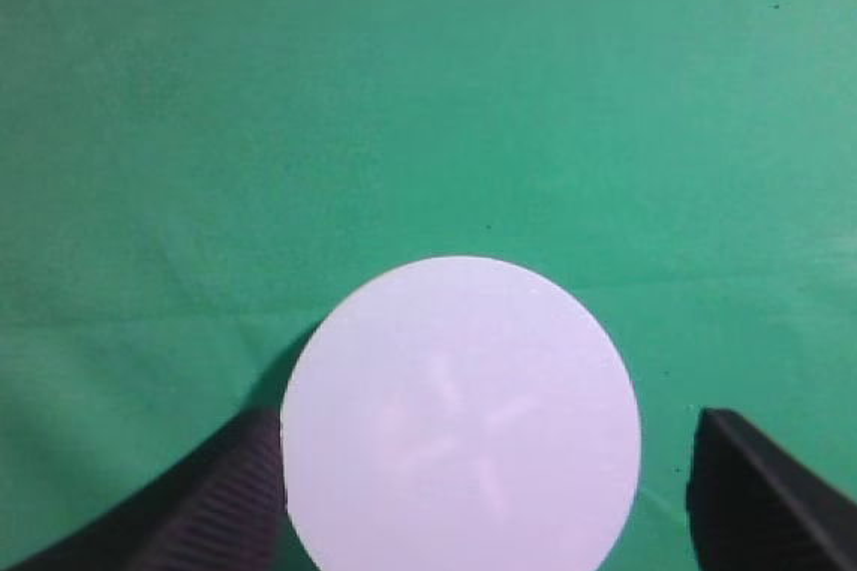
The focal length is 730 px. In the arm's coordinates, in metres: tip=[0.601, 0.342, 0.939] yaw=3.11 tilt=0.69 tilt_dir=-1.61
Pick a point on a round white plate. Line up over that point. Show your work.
Round white plate: pixel (460, 412)
Spot straight below the gripper: (483, 489)
Error right in the image ~ -0.008 m
Error up in the image ~ 0.024 m
Image right, in the arm's axes = (cos(yaw), sin(yaw)) = (cos(3.11), sin(3.11)) = (-1.000, 0.032)
Image up, in the arm's axes = (-sin(yaw), cos(yaw)) = (-0.032, -1.000)
Move = error right * image right + error up * image up = -0.008 * (-1.000, 0.032) + 0.024 * (-0.032, -1.000) = (0.007, -0.024) m
Target = tip + move = (0.601, 0.342) + (0.007, -0.024) = (0.608, 0.318) m
Length of the move = sqrt(0.007**2 + (-0.024)**2) = 0.025 m
Lined up before moving (within 0.02 m)? 0.025 >= 0.02, so no
